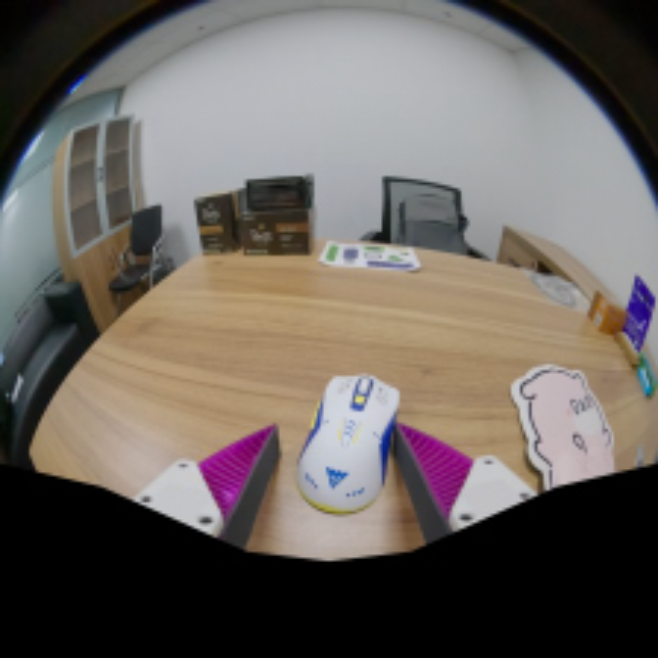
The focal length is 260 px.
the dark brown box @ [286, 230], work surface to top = 91 millimeters
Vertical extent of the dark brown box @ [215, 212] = 137 millimeters
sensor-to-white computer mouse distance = 143 millimeters
